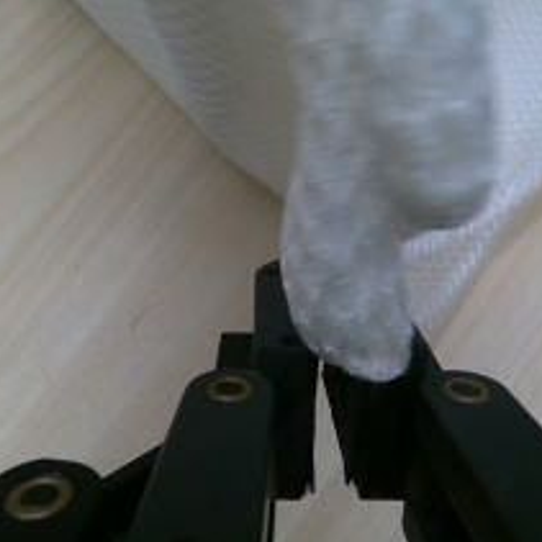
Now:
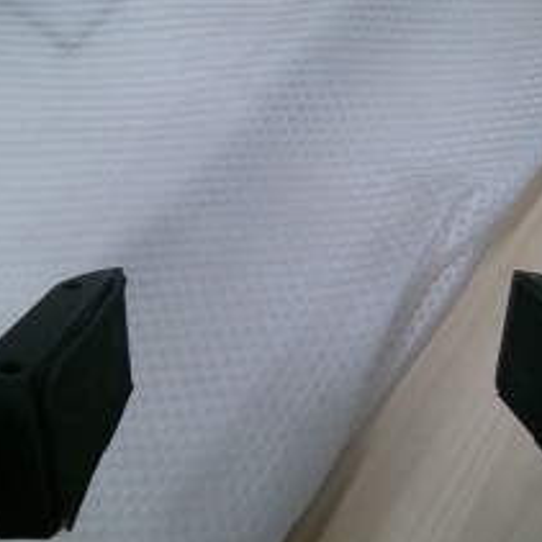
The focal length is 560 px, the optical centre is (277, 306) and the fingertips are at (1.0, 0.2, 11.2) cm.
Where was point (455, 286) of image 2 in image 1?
[472, 272]
